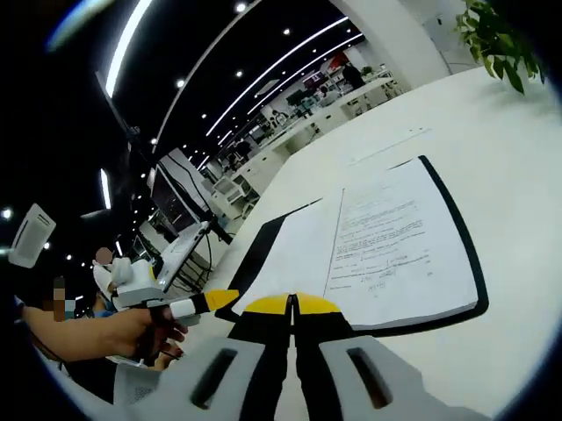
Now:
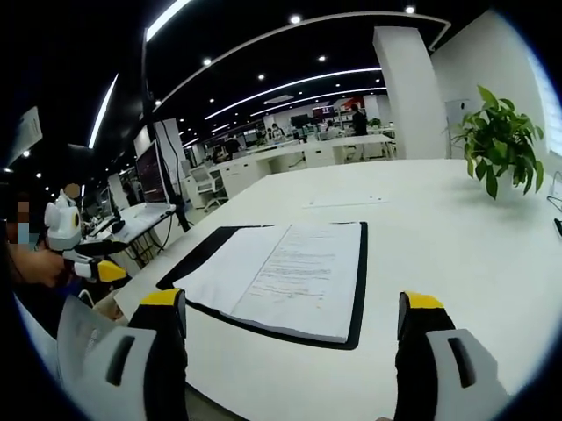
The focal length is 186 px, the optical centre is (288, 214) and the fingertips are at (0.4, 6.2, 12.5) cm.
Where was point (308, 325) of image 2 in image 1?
[429, 302]
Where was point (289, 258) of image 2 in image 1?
[362, 226]
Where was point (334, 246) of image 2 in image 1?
[407, 192]
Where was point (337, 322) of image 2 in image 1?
[461, 283]
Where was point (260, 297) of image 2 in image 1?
[348, 289]
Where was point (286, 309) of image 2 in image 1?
[391, 291]
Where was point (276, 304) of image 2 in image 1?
[374, 290]
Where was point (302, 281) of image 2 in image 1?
[393, 247]
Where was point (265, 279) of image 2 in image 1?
[345, 262]
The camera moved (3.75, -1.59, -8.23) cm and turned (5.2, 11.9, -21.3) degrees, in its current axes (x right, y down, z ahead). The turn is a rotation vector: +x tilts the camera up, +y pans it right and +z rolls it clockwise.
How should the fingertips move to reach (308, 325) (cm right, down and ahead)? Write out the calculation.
Match in image 1: (429, 302)
Lens distortion: too large to triangulate
Depth by eye ~ 21.8 cm
Right of the camera ~ 2.7 cm
Down from the camera ~ 14.9 cm
Offset = (right, down, depth) - fingertips = (2.7, 14.9, 21.8) - (0.4, 6.2, 12.5) = (2.3, 8.7, 9.3) cm
Between the fingers? no
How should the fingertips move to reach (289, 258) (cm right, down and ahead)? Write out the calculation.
Match in image 1: (362, 226)
Lens distortion: too large to triangulate
Depth by eye ~ 36.8 cm
Right of the camera = (x - centre x) * depth / focal length = (289 - 288) * 36.8 / 186 = 0.2 cm
Down from the camera = (y - centre y) * depth / focal length = (258 - 214) * 36.8 / 186 = 8.7 cm
Offset = (right, down, depth) - fingertips = (0.2, 8.7, 36.8) - (0.4, 6.2, 12.5) = (-0.2, 2.5, 24.3) cm
Between the fingers? no
